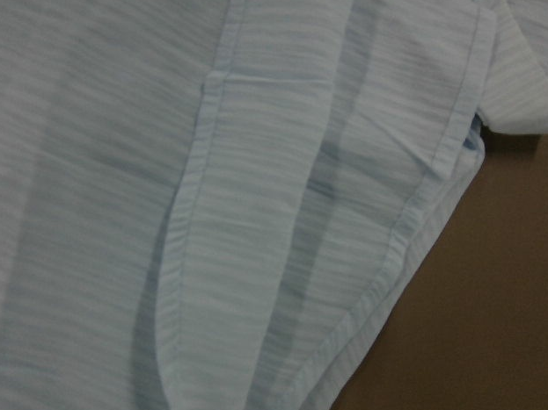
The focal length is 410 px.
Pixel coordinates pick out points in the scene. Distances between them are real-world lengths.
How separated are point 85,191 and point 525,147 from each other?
194 millimetres

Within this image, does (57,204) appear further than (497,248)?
No

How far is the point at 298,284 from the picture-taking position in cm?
16.8

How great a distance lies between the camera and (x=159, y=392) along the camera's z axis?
0.157 meters

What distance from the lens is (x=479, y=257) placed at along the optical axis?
0.604ft

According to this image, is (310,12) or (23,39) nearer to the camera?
(23,39)

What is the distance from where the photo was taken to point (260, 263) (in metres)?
0.165

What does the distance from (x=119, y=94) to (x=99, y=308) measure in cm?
8.2

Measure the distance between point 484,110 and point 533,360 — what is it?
0.389ft

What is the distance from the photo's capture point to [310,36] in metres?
0.173

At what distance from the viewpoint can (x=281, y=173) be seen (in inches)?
6.61

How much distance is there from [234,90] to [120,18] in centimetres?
5.1

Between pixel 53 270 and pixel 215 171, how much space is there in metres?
0.070

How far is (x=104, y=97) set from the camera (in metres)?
0.155

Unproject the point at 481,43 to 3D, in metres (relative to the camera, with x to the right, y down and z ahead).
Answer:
(0.096, -0.075, 0.186)

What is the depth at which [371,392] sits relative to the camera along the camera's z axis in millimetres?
173

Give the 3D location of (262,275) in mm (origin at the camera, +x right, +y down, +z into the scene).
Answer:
(-5, 29, 165)

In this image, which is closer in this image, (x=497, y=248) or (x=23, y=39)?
(x=23, y=39)

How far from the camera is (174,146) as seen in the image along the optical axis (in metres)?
0.161

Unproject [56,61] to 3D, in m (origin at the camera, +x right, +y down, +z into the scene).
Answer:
(-0.081, -0.054, 0.152)

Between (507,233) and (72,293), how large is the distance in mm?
187
